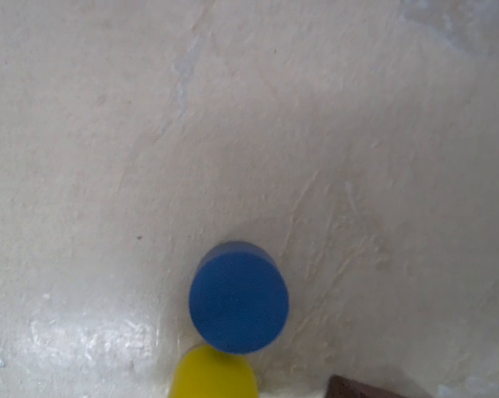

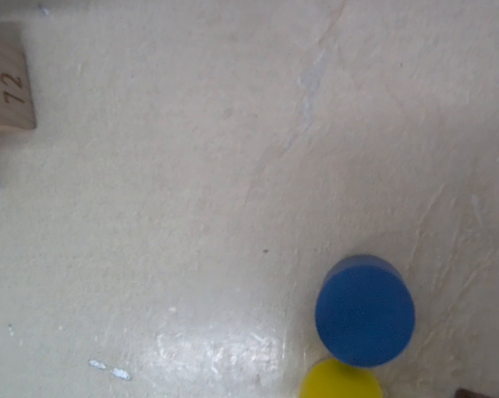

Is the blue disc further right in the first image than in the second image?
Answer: no
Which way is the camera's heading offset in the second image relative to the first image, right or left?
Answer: left
